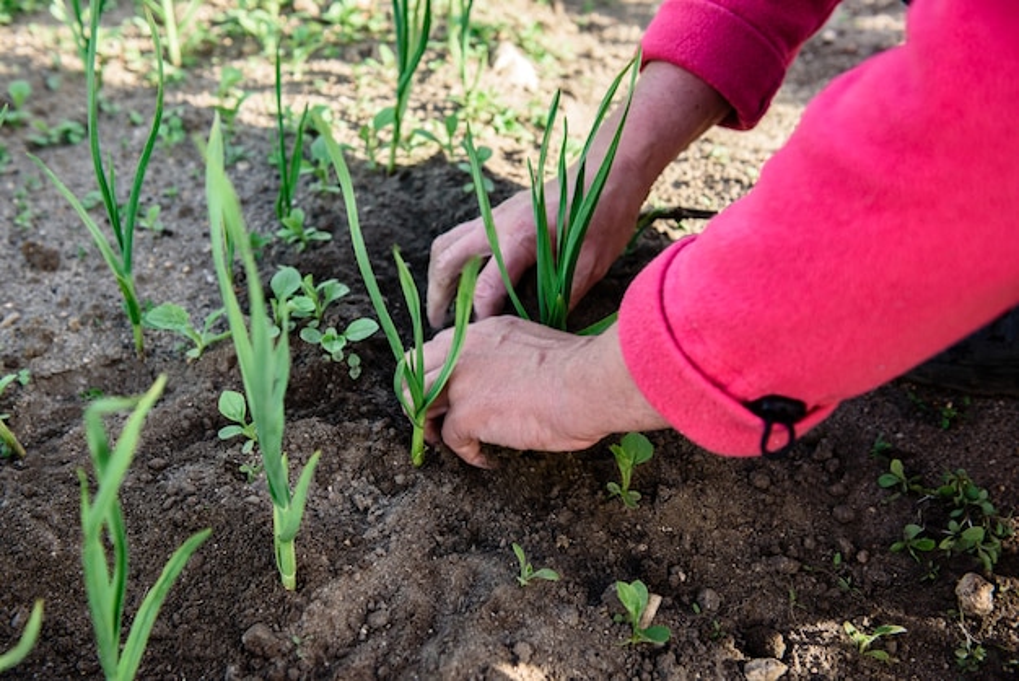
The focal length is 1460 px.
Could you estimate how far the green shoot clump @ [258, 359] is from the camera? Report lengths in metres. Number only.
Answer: 0.659
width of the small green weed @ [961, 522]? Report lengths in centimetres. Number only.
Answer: 8.5
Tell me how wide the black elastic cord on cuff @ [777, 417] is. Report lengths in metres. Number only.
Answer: 0.029
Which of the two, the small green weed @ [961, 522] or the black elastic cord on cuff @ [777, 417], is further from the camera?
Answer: small green weed
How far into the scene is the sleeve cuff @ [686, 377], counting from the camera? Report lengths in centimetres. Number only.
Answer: 71.9
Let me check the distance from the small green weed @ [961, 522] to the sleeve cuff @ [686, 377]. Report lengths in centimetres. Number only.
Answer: 28.6
